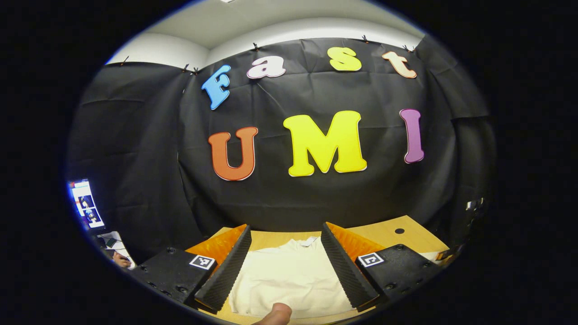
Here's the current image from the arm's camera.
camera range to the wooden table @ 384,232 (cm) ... 49.1
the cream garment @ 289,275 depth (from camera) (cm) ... 33.5
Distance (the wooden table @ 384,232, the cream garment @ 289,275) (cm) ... 46.7
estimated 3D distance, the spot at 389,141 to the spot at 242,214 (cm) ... 82.0
